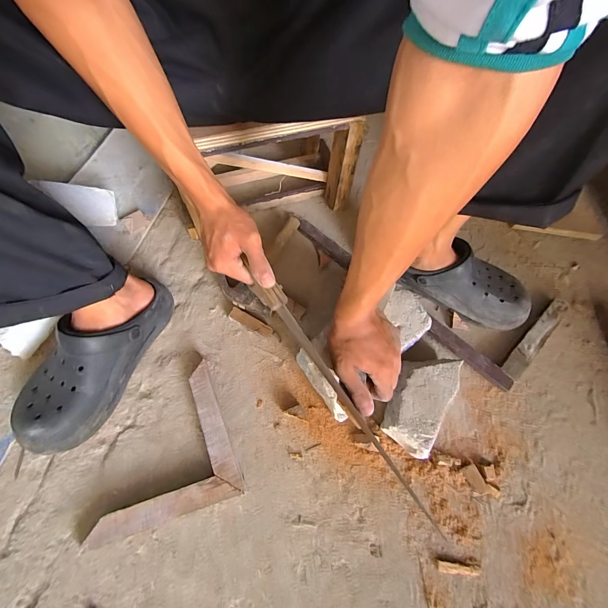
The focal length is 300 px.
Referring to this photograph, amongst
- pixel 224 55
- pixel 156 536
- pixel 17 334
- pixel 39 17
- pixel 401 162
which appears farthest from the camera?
pixel 17 334

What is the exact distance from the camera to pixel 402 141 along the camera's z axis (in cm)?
18.6

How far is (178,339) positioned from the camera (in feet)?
1.661

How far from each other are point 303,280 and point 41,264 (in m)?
0.391

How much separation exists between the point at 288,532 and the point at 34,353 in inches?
18.35

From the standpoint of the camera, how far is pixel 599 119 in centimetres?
28.8

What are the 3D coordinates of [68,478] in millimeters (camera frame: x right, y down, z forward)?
(-318, 237, 403)

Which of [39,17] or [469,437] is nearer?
[39,17]

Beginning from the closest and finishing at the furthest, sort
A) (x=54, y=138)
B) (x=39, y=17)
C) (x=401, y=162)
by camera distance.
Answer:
(x=401, y=162) < (x=39, y=17) < (x=54, y=138)

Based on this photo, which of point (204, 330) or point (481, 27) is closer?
point (481, 27)

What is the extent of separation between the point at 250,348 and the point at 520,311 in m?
0.443

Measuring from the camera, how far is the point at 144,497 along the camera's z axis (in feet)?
1.280

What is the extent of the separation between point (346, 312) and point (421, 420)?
189mm

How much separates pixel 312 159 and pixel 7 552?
83.4 cm

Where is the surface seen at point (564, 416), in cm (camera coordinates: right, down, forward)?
(41.1, 17.7, 46.9)

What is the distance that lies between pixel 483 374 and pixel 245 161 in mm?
537

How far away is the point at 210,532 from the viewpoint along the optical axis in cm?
38.0

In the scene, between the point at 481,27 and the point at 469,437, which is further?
the point at 469,437

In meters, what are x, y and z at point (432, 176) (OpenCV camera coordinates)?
(0.081, -0.081, 0.188)

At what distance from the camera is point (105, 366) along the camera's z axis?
0.409 m

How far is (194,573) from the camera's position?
1.186 ft

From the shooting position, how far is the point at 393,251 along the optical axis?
0.801 feet

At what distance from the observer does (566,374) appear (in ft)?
1.665
